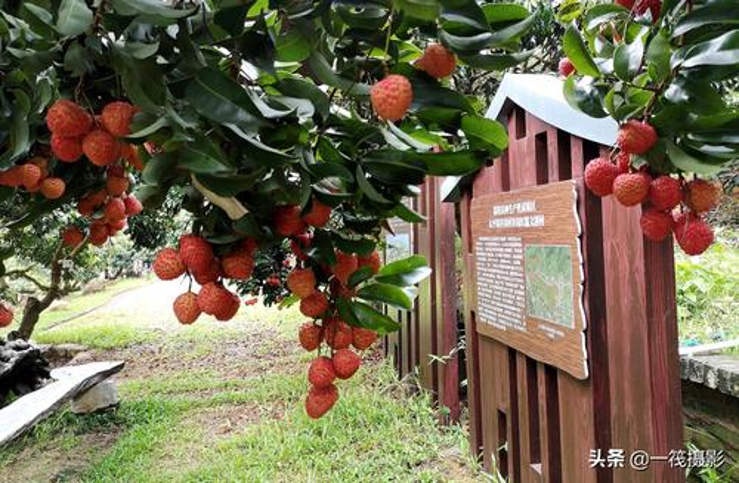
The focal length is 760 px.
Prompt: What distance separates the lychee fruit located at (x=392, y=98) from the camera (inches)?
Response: It's 22.9 inches away.

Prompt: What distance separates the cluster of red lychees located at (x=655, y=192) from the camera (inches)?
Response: It's 27.4 inches away.

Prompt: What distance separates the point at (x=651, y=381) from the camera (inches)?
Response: It's 39.4 inches away.

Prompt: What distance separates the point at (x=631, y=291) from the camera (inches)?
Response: It's 40.5 inches away.

